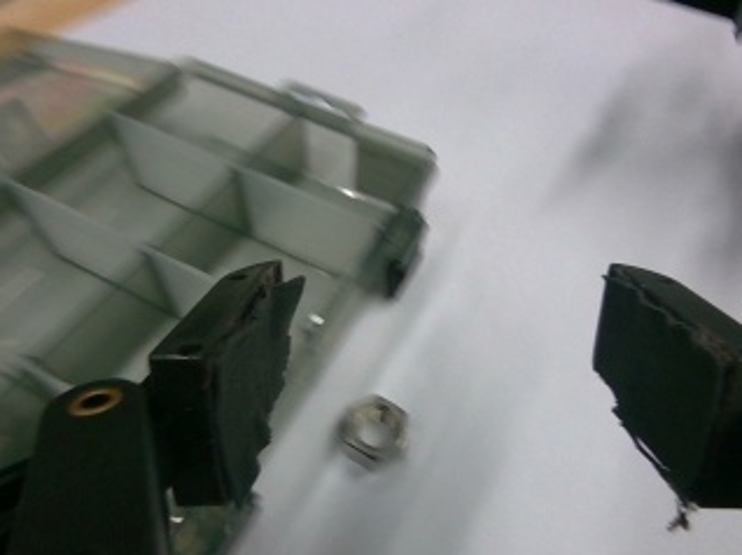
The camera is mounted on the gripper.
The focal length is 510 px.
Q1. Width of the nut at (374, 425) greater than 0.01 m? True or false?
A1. true

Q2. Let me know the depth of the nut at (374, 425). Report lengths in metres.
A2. 0.176 m or so.

